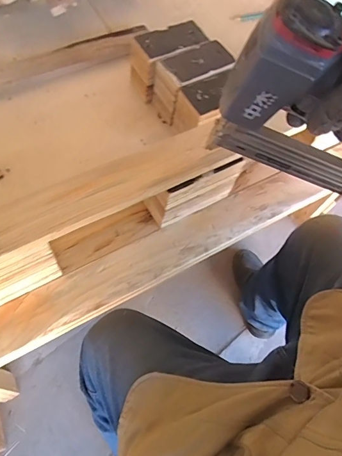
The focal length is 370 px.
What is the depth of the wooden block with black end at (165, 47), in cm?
62.7
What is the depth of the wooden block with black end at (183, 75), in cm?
61.4
